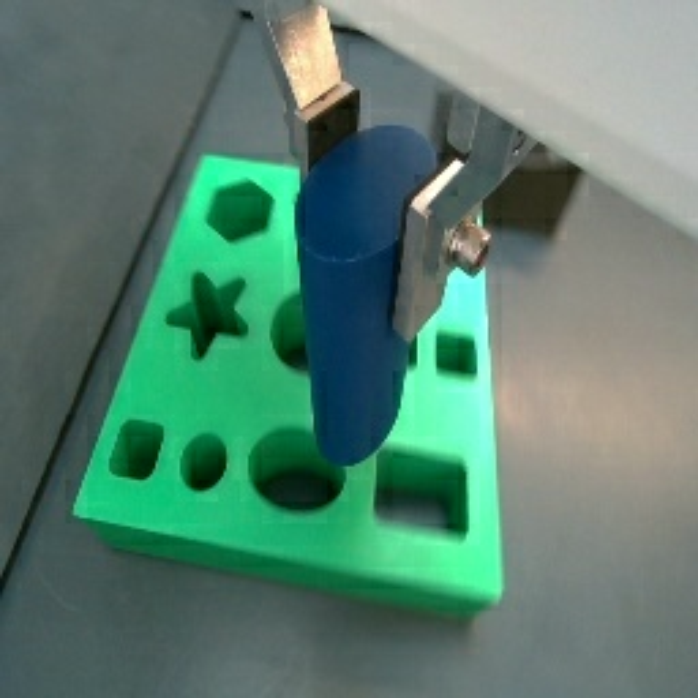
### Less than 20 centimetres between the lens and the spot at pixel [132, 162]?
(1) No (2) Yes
1

